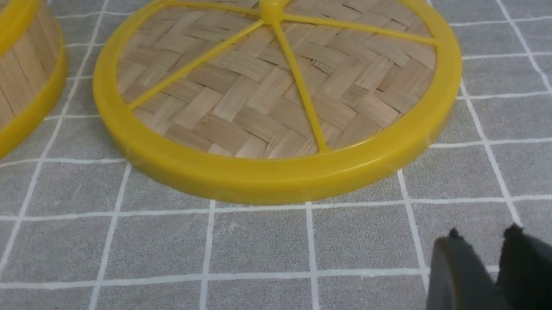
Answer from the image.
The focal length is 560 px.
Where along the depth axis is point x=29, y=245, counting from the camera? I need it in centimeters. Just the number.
28.4
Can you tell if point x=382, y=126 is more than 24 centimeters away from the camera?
Yes.
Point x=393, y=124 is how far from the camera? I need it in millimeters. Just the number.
305
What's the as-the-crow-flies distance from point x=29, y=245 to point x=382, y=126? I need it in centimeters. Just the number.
19.2
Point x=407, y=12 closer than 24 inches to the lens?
Yes.
